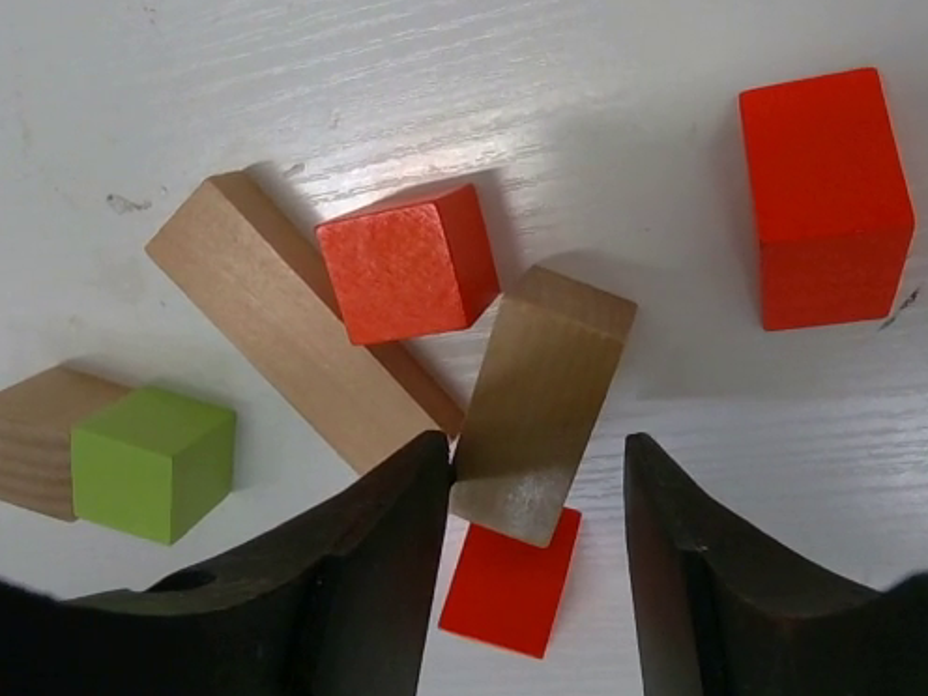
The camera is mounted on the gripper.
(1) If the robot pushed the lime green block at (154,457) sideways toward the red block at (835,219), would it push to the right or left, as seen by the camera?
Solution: Right
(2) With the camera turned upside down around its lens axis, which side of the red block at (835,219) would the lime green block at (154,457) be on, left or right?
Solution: Right
